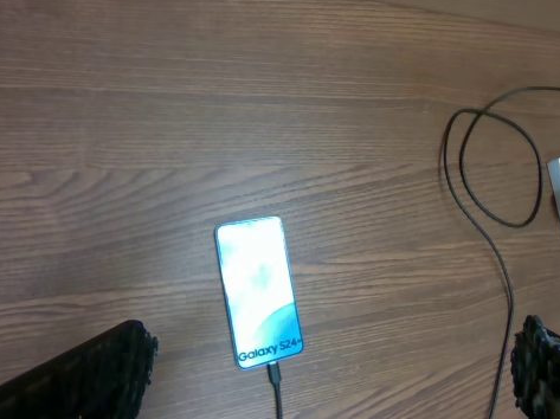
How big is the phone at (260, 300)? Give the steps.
Real size ~ 15.6 cm
Edge pixels: (246, 221), (271, 361)
Size in the image = sqrt((271 - 246)**2 + (361 - 221)**2) = 142 px
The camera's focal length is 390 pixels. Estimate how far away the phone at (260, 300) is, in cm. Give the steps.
Depth = focal length * real size / size in the image = 390 * 15.6 / 142 = 42.8 cm
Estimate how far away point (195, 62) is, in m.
0.455
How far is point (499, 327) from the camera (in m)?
0.557
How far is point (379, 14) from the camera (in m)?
0.577
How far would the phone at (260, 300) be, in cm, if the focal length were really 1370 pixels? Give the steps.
Depth = focal length * real size / size in the image = 1370 * 15.6 / 142 = 150.5 cm
